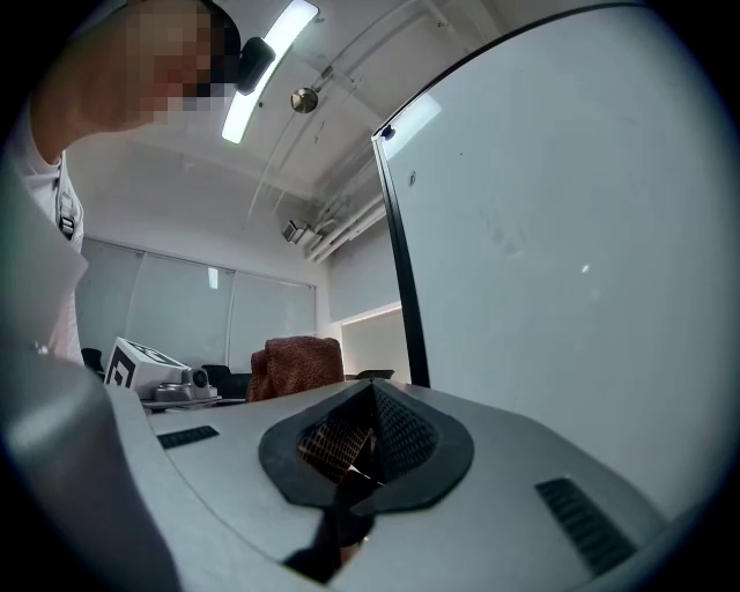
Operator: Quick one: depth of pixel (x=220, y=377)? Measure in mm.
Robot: Roughly 1393 mm
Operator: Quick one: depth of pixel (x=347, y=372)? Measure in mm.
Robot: Roughly 2478 mm
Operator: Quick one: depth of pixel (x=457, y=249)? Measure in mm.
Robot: Roughly 149 mm
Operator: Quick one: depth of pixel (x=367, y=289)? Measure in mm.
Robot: Roughly 2285 mm
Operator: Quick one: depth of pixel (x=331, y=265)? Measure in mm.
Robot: Roughly 2914 mm
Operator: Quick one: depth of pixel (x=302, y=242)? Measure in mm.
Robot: Roughly 2628 mm
